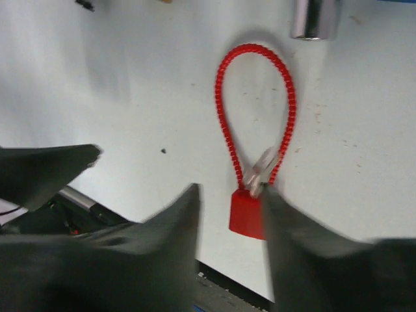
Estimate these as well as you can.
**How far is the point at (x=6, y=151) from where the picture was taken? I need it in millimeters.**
Roughly 217 mm.

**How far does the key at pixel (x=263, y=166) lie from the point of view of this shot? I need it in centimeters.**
Roughly 20.6 cm.

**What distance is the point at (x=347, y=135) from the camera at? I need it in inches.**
Roughly 6.5 in.

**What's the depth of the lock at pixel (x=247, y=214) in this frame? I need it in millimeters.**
Roughly 207 mm.

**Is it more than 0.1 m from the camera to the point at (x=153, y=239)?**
No.

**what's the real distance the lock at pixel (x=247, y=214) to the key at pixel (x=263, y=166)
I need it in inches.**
Roughly 1.5 in.

